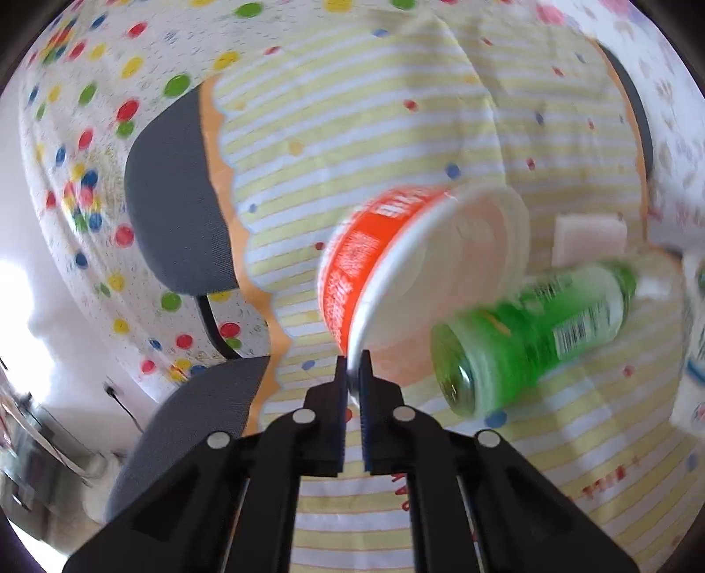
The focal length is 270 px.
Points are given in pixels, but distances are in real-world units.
The point at (277, 432) to the point at (339, 156), how far? Round it.
Answer: 22 cm.
In this picture, how far from the camera is the point at (271, 316)? Round it.
Answer: 31 cm.
How far apart are the point at (523, 354) and the point at (361, 154) in real space, point to point? Round it.
Answer: 20 cm.
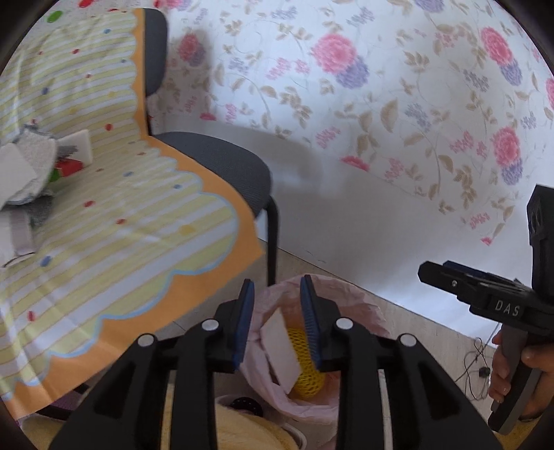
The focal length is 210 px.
The point at (237, 294) to the point at (424, 177), how far? Round it.
Answer: 65 cm.
In this picture, how far from the camera is the point at (242, 334)? Round it.
Answer: 8 cm.
How far apart are the point at (238, 94) and the point at (432, 251) in real space, point to point? Round it.
Answer: 76 cm.
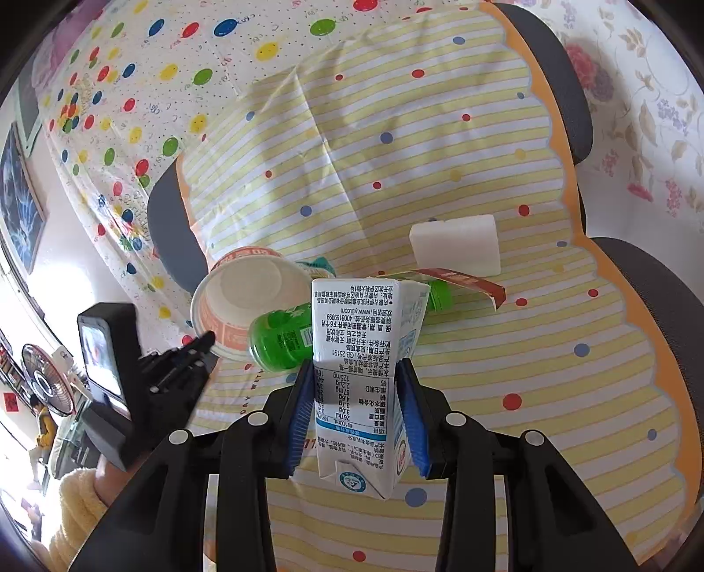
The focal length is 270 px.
The point at (208, 174) to the point at (168, 367), how far? Round it.
Answer: 30 cm.
In this picture, how far from the camera is the point at (208, 174)? Round it.
Answer: 36 cm.
How far apart are the point at (559, 416) and the point at (281, 160) in real space, point to point? Round it.
Answer: 39 cm.
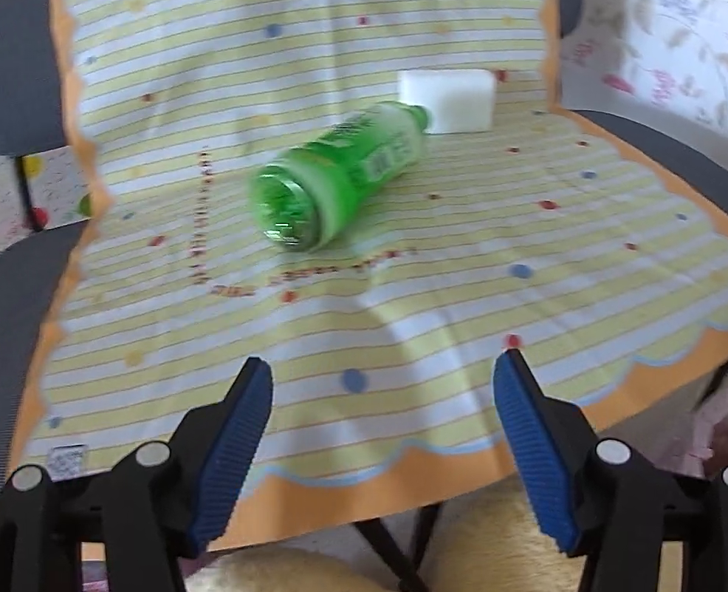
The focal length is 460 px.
The point at (76, 4) to the point at (80, 225), how far? Round it.
Answer: 24 cm.
In this picture, how far from the camera is the point at (445, 561)? Round it.
Answer: 24 cm.
How far apart are the point at (445, 561) and the point at (424, 86) in real space, point to point? Round it.
Answer: 44 cm.
